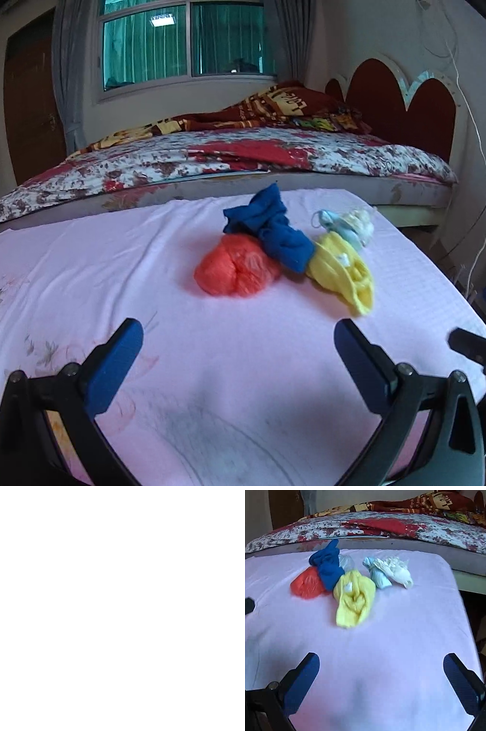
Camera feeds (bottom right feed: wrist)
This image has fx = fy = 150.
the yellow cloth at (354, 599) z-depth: 24 cm.
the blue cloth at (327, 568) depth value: 28 cm.
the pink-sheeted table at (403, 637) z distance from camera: 21 cm.
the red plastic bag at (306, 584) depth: 30 cm.
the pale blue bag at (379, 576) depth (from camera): 28 cm.
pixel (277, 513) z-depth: 186 cm.
